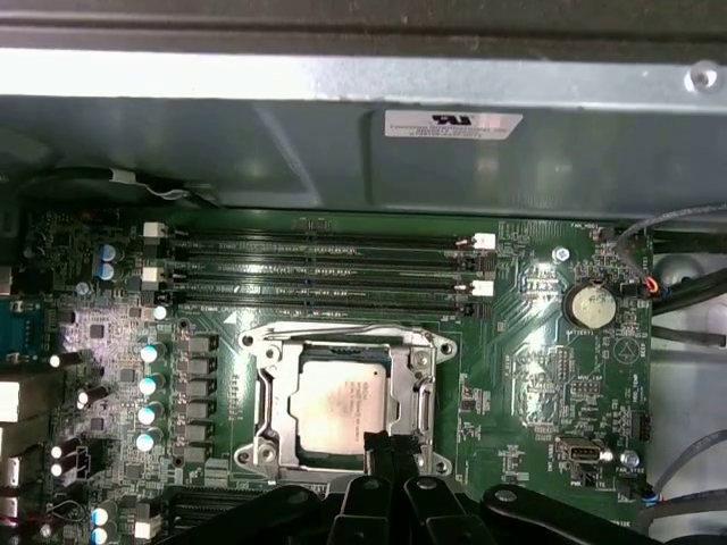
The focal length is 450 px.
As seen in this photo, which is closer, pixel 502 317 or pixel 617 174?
pixel 617 174

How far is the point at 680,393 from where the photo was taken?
0.730 ft

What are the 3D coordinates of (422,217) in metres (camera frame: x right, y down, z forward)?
(0.027, -0.028, 0.206)

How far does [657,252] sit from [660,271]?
1.0 cm

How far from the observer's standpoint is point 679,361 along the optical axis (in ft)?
0.732

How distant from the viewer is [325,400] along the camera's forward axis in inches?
8.11

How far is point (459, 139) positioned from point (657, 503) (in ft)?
0.589

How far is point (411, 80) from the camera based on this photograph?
0.216ft

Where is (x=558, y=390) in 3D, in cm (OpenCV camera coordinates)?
(9.2, 5.2, 21.0)

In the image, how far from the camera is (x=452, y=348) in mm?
211

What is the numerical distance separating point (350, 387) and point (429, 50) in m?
0.163

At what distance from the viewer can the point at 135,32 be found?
2.61 inches

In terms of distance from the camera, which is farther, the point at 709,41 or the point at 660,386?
the point at 660,386

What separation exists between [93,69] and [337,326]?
0.157 meters

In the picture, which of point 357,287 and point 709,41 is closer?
point 709,41

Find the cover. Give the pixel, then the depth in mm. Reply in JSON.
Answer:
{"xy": [423, 376], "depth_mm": 206}

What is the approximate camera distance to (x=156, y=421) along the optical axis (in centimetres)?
21.5

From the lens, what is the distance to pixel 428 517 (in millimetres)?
94
